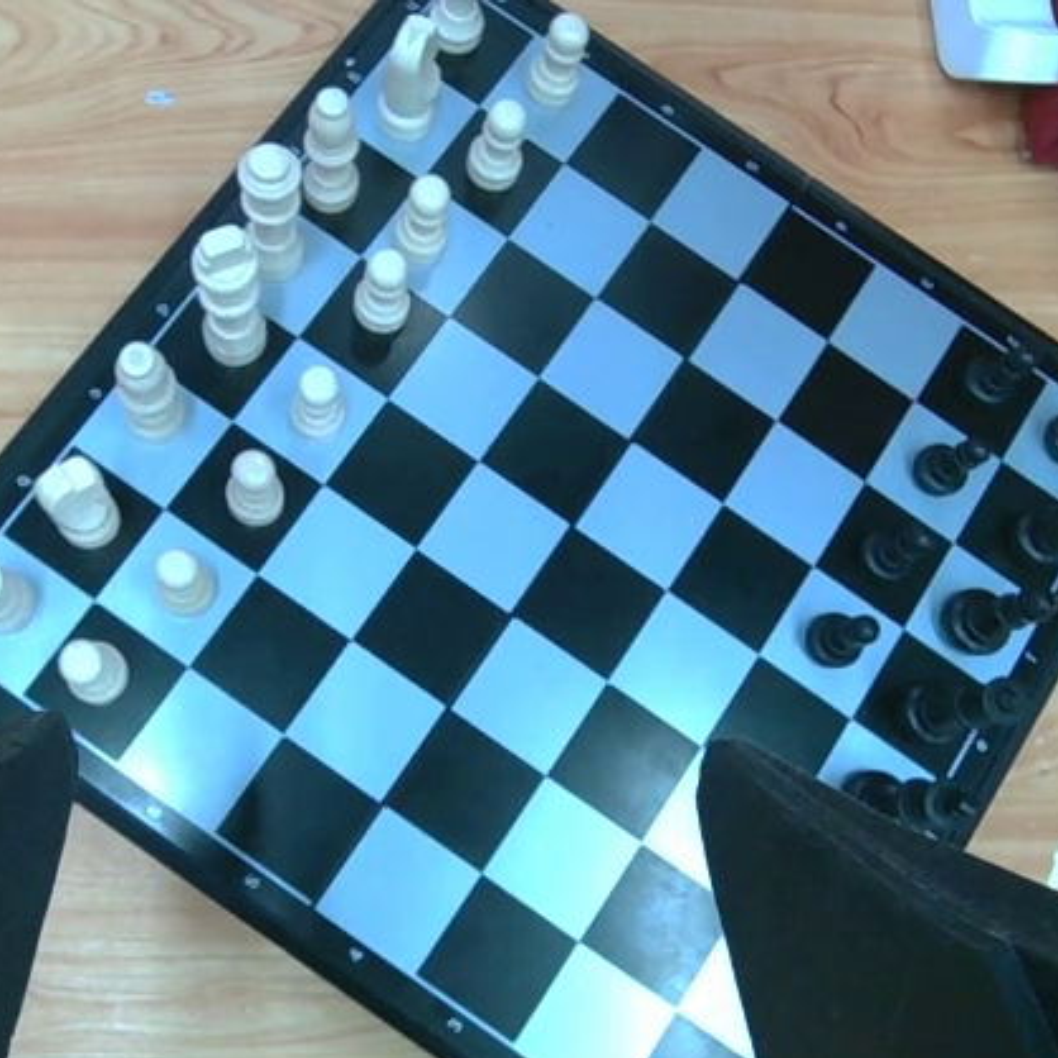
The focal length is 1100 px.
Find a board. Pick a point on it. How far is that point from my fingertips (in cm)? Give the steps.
Where the fingertips would meet: pixel (381, 755), depth ≈ 14.9 cm
Board: pixel (393, 747), depth ≈ 29.5 cm
Forward = object depth − fingertip depth = 29.5 − 14.9 = 14.6 cm
Right of the fingertips ≈ 0.3 cm
Down from the fingertips ≈ 1.6 cm
Straight-line distance = √(forward² + right² + down²) = √(14.6² + 0.3² + 1.6²) = 14.7 cm
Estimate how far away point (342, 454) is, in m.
0.31
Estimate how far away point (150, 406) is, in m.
0.28
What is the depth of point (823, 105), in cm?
36.0
